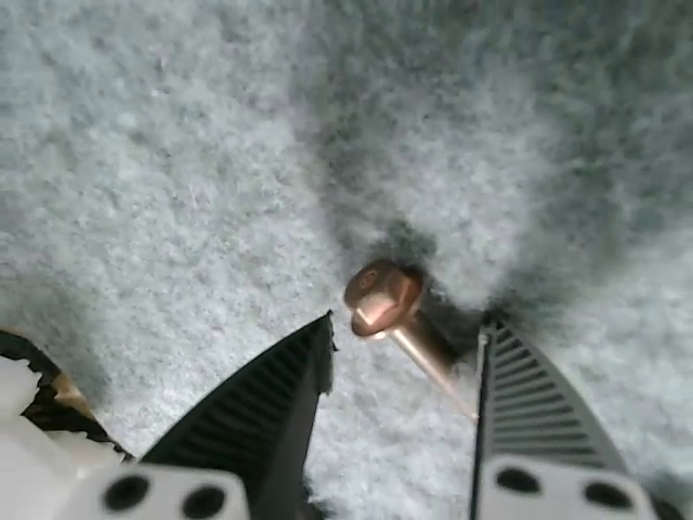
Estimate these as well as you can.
<question>Report the depth value at the spot at pixel (x=499, y=431).</question>
<answer>0.088m.</answer>
<question>Is the spot at pixel (x=551, y=485) further back in the scene than the spot at pixel (x=513, y=378)? Write 1 for yes and 0 for no.</question>
<answer>0</answer>
<question>So how far away from us is the spot at pixel (x=174, y=455) in this picture?</question>
<answer>0.083m.</answer>
<question>hey which is further back, the spot at pixel (x=288, y=398) or the spot at pixel (x=499, y=458)</question>
<answer>The spot at pixel (x=288, y=398).</answer>
<question>From this vantage point, how far off is the spot at pixel (x=500, y=438)?</question>
<answer>0.086m.</answer>
